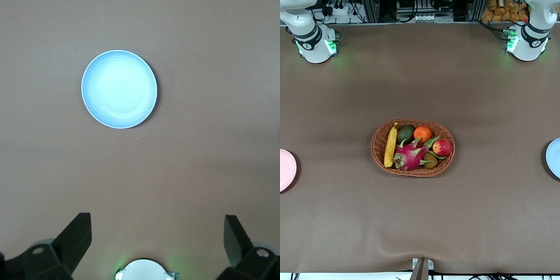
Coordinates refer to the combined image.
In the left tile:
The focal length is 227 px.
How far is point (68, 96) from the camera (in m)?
0.62
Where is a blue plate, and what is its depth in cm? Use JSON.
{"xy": [119, 88], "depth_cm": 59.7}
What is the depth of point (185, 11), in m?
0.56
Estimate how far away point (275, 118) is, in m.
0.60
